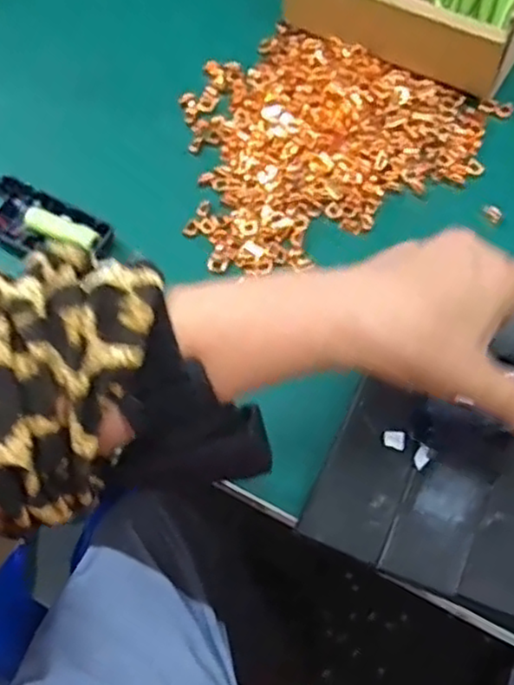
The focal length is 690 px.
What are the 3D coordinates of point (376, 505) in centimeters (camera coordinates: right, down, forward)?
(6.4, 8.8, 36.0)

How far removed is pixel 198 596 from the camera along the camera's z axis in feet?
2.036

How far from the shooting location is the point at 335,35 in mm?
544

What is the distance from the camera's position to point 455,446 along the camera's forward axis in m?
0.379

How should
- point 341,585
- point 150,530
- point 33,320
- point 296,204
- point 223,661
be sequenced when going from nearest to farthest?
point 33,320 < point 296,204 < point 223,661 < point 150,530 < point 341,585

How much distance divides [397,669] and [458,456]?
752 mm

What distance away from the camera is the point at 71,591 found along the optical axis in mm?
608

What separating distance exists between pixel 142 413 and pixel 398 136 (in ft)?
1.043

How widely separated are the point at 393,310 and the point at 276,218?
218mm

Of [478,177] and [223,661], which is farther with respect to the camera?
[223,661]

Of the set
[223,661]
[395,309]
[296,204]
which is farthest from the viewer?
[223,661]

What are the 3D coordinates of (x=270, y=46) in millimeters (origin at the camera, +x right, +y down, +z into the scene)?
(10, -208, 554)

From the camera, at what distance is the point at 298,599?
39.47 inches

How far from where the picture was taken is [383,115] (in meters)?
0.516

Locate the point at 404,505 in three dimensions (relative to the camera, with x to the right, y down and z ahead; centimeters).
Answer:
(8.2, 9.1, 37.0)

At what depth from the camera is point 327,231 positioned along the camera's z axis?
1.578ft

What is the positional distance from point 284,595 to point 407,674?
22.7 cm

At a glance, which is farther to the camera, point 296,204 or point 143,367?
point 296,204

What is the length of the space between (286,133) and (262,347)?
272 mm

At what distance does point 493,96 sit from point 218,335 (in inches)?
13.62

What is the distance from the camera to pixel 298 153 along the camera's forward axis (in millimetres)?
503

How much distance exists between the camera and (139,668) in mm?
525
